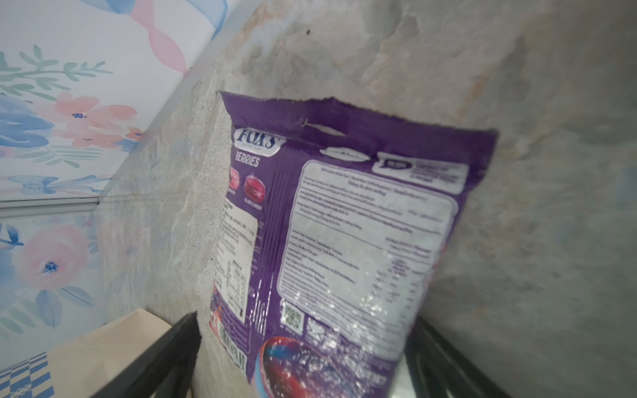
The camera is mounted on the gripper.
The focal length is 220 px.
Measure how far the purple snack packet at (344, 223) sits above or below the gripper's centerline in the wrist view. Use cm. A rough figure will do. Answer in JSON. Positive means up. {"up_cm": 4}
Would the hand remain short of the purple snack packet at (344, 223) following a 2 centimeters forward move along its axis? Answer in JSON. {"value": false}
